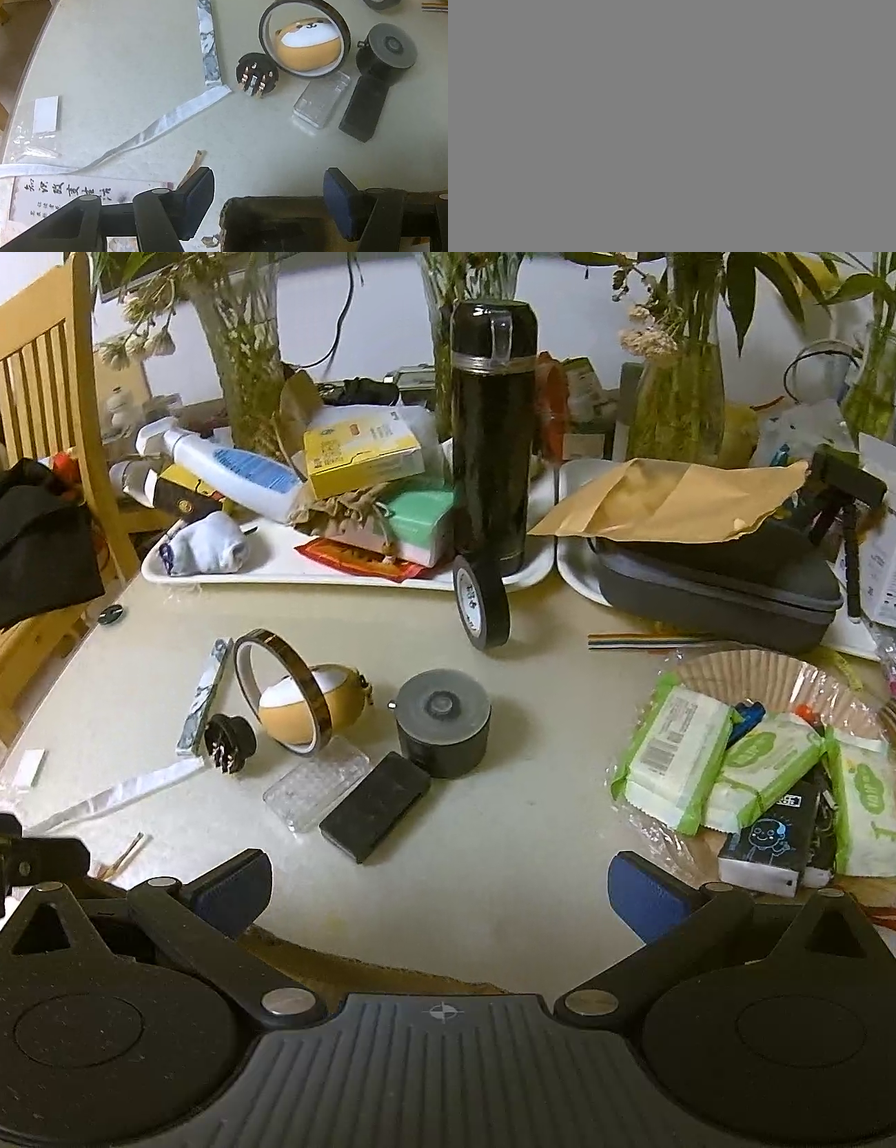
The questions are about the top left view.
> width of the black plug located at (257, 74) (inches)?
Approximately 1.5 inches.
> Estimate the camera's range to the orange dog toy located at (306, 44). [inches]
Approximately 11.8 inches.
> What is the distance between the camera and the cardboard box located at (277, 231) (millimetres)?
Approximately 220 millimetres.
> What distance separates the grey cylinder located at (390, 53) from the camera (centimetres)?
Approximately 32.0 centimetres.
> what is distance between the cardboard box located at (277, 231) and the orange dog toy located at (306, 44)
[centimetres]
Approximately 16.6 centimetres.
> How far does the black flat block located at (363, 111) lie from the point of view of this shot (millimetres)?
Approximately 311 millimetres.
